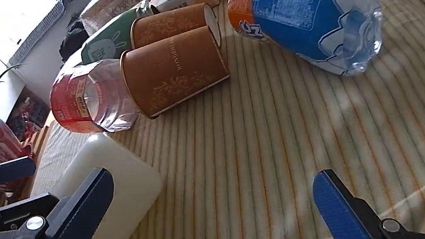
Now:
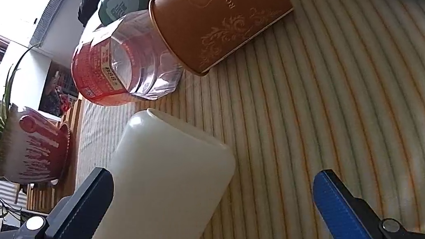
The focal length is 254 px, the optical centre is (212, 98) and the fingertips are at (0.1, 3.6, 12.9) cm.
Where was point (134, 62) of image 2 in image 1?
[101, 101]
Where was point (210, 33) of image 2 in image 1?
[160, 85]
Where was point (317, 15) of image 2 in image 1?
[246, 82]
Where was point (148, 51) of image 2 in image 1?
[114, 94]
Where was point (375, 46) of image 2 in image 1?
[283, 108]
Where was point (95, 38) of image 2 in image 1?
[75, 72]
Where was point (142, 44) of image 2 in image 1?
[110, 87]
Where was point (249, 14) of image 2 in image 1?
[191, 76]
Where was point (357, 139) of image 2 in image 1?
[256, 175]
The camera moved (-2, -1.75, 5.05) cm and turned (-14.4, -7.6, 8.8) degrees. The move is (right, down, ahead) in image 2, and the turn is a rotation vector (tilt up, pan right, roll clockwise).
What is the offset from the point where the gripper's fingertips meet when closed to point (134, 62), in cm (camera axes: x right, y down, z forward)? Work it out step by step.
In image 1: (101, 101)
Lens distortion: too large to triangulate
Depth ≈ 19.7 cm
Right of the camera ≈ -6.3 cm
Down from the camera ≈ -2.9 cm
Offset = (right, down, depth) - fingertips = (-6.3, -2.9, 19.7) - (0.1, 3.6, 12.9) = (-6.4, -6.5, 6.8) cm
Between the fingers? no
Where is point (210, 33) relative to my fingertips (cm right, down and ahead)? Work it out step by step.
In image 1: (160, 85)
Lens distortion: small
With the camera's turn undone = (160, 85) rotated by (14.4, 7.6, -8.8) degrees = (187, 26)
Shift in x = 187 - 210 = -23 px
Pixels from centre = 187 - 212 = -25 px
Depth = (focal length × move right - pixels from centre × move ahead) / shift = (254 × (-2) - (-25) × 5.05) / (-23) = (-508 - (-126.25)) / (-23) = -381.75 / (-23) = 16.6 cm
Right of the camera ≈ -0.1 cm
Down from the camera ≈ -4.4 cm
Offset = (right, down, depth) - fingertips = (-0.1, -4.4, 16.6) - (0.1, 3.6, 12.9) = (-0.2, -8.0, 3.7) cm
Between the fingers? no
